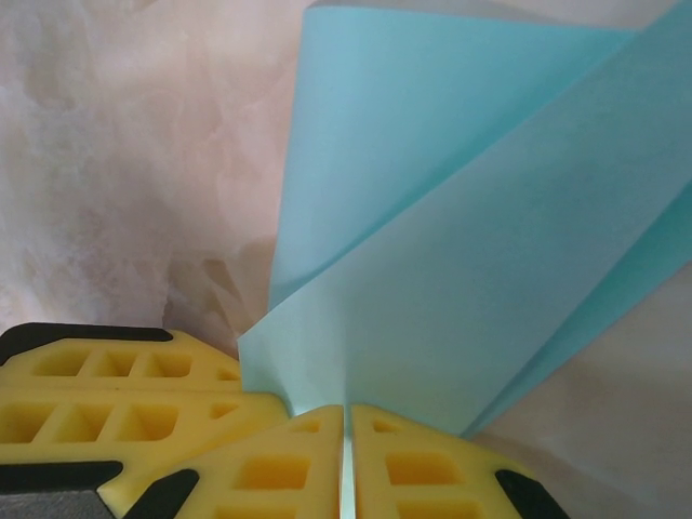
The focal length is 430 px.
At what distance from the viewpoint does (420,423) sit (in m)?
0.08

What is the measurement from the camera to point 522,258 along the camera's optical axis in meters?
0.07

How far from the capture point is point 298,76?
8.3 centimetres

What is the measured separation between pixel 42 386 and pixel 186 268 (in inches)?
1.76

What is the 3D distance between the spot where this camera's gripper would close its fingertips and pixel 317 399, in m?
0.009

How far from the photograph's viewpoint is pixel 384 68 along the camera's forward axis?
0.07 meters

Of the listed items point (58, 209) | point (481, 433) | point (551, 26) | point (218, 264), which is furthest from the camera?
point (58, 209)

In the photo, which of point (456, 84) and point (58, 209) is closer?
point (456, 84)

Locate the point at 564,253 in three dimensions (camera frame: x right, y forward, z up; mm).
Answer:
(32, 62, 2)

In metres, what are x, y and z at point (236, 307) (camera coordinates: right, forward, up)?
(-0.029, 0.111, -0.011)

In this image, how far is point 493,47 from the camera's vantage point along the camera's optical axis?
61 millimetres

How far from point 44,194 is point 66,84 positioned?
0.161ft

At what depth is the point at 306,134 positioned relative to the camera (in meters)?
0.08

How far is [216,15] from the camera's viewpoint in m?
0.09

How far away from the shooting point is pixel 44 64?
0.452 ft

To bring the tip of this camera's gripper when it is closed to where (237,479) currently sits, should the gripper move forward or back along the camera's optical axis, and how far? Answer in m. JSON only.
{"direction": "back", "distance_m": 0.029}

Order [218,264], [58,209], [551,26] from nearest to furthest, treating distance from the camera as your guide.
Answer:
1. [551,26]
2. [218,264]
3. [58,209]

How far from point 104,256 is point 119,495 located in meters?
0.10

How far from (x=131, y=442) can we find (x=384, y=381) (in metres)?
0.05

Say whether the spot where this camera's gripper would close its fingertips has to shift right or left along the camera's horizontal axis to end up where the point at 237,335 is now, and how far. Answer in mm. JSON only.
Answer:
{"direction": "left", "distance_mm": 30}

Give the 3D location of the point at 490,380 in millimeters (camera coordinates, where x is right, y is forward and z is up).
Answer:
(25, 74, -20)

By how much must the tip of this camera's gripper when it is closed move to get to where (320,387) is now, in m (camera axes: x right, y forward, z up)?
(-0.006, 0.000, 0.008)

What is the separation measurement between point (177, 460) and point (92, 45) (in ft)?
0.38

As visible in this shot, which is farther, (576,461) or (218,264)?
(218,264)

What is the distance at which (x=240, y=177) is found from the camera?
3.89 inches

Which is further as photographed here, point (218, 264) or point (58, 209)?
point (58, 209)
